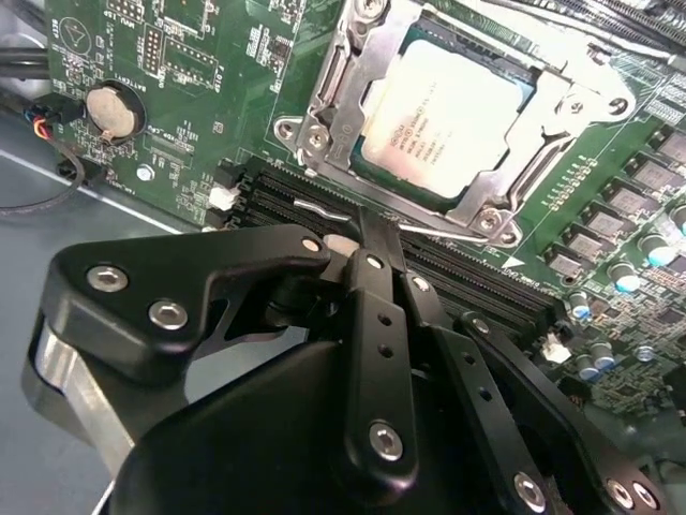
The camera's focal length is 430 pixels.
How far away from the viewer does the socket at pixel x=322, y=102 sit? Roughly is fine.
145 millimetres.

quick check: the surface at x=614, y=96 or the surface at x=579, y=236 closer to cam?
The surface at x=614, y=96.

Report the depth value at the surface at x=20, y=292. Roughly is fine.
147 millimetres.

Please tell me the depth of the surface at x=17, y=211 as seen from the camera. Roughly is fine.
163 millimetres.

